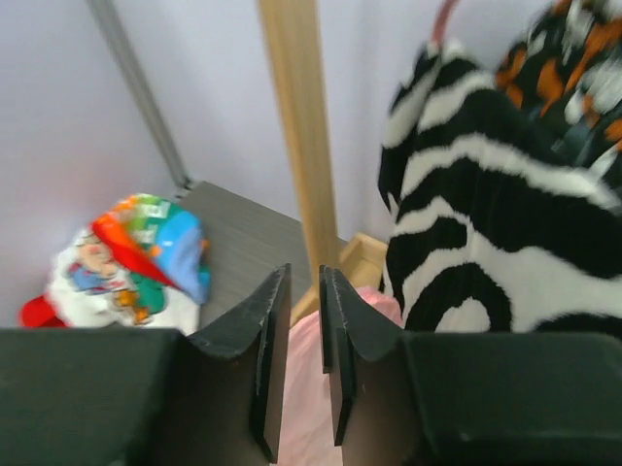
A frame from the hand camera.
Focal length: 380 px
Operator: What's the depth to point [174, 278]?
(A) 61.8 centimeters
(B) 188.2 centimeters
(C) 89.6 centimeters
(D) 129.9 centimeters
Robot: A
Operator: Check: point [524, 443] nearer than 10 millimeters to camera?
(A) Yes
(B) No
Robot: B
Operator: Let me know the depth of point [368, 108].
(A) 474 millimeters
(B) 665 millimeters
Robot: A
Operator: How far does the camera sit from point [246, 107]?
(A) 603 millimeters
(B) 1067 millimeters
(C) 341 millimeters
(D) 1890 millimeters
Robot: A
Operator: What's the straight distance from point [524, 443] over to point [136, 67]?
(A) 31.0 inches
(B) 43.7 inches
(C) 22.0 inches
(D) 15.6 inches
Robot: A
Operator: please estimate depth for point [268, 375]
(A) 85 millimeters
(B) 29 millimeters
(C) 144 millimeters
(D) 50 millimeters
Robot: A
